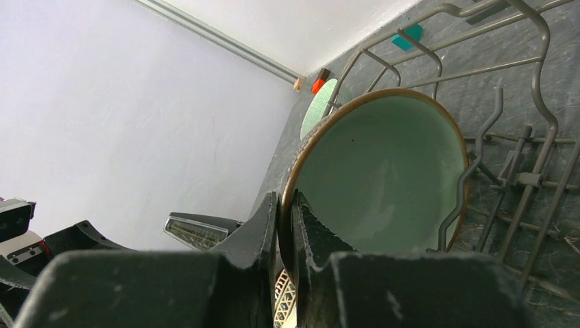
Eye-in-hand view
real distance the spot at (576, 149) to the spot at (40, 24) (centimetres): 101.9
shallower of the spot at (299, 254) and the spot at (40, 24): spot at (299, 254)
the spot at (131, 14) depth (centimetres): 78.8
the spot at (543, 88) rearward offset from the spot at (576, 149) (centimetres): 3.8
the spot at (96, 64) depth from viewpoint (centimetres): 76.6
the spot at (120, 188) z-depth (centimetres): 79.3
